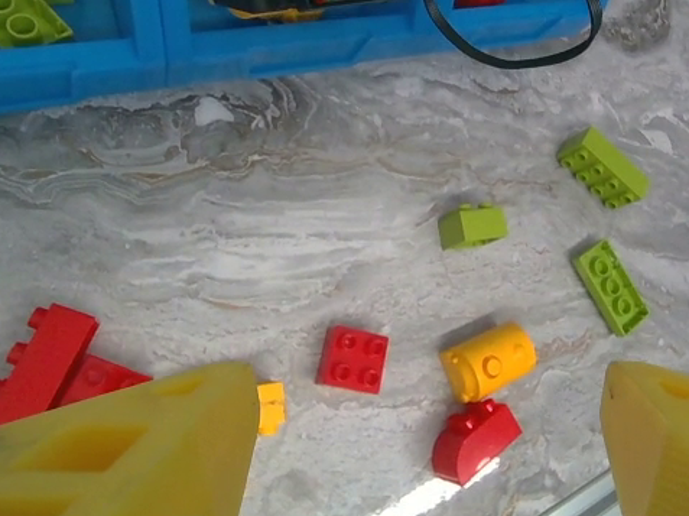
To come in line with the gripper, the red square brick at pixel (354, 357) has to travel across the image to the right.
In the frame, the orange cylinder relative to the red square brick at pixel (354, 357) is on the right.
